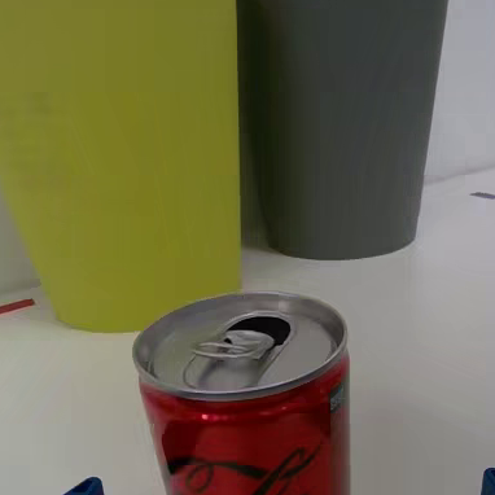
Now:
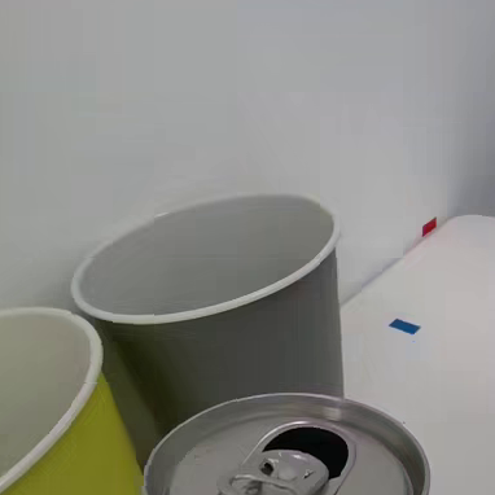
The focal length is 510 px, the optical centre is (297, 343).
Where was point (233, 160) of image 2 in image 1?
out of view
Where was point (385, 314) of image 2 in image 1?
[467, 190]
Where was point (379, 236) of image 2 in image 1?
[471, 134]
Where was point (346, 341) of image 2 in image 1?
[425, 200]
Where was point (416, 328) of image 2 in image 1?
[494, 196]
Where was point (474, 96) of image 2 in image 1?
out of view
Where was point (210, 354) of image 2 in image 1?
[321, 18]
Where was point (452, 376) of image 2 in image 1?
out of view
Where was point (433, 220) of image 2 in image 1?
out of view
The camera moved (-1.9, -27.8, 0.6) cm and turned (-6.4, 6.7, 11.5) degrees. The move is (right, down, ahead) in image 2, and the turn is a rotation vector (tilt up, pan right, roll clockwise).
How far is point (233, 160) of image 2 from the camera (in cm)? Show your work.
In image 1: out of view, so can't triangulate
Depth ≈ 50.7 cm
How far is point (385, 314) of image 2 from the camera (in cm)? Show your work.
In image 1: (467, 190)
Lens distortion: small
With the camera's turn undone = (467, 190) rotated by (6.4, -6.7, -11.5) degrees = (369, 105)
Shift in y = 105 - 314 = -209 px
Pixels from centre = 105 - 343 = -238 px
Depth = (focal length × move down - pixels from centre × move ahead) / shift = (510 × (-27.8) - (-238) × 0.6) / (-209) = (-14178 - (-142.8)) / (-209) = -14035.2 / (-209) = 67.2 cm
